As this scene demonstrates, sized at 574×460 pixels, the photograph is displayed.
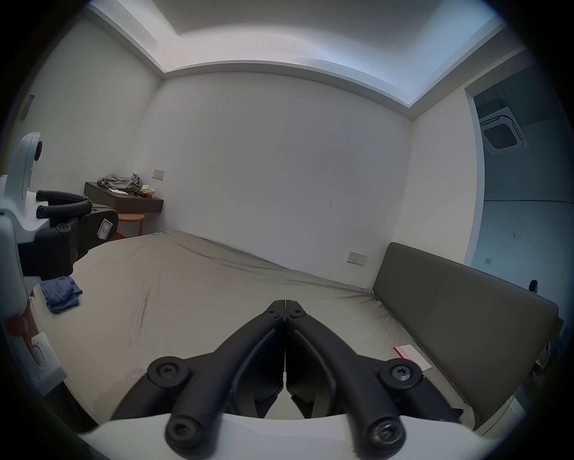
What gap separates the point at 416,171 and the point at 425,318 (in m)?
1.229

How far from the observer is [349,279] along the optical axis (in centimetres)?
146.4

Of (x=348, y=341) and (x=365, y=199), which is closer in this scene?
(x=348, y=341)

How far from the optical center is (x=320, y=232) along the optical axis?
144.1cm

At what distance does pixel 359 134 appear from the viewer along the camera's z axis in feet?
4.389

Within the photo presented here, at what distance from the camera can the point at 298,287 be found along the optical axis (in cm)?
112.8

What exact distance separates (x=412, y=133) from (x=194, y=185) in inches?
91.34

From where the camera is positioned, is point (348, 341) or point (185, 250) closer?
point (348, 341)

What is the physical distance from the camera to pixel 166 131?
1.397 meters

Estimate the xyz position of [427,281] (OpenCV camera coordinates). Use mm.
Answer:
(861, 315, 774)

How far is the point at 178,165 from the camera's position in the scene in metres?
1.437

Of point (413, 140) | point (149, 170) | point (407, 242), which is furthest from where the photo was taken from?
point (149, 170)

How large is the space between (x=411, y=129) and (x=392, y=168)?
1.934 feet

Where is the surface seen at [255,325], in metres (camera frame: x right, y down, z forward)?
(-0.017, 0.049, 0.078)

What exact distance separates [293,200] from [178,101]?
6.093 ft

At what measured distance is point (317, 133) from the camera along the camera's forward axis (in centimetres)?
135.8

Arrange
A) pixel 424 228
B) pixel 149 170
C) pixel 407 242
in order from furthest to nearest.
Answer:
pixel 149 170
pixel 407 242
pixel 424 228

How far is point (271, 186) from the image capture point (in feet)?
4.667

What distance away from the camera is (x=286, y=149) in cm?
138.6

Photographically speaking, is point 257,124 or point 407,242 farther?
point 257,124

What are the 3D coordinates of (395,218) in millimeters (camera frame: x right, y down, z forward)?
(1028, -110, 1396)

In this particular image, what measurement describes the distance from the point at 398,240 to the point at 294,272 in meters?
0.983

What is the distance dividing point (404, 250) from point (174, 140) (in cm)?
244.4
